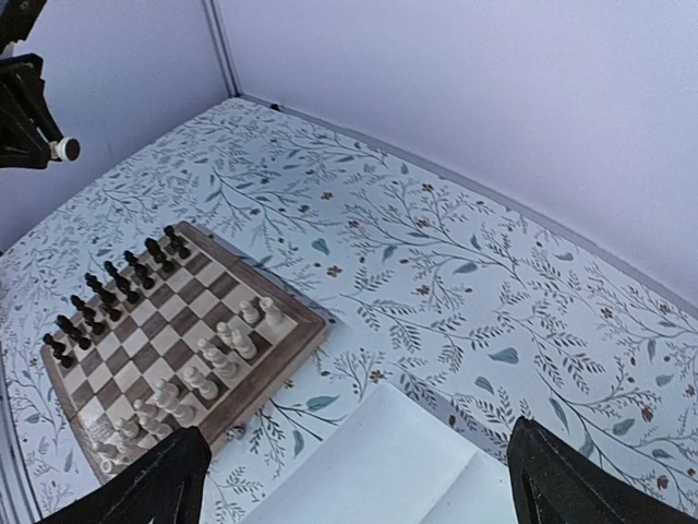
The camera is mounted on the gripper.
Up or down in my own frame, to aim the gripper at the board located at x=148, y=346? down
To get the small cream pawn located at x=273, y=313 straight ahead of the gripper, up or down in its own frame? down
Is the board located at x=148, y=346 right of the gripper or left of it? left
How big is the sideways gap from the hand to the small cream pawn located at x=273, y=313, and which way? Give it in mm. left: 78
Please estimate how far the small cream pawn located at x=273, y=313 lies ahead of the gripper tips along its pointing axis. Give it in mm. 247
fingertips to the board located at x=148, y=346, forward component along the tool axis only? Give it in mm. 227
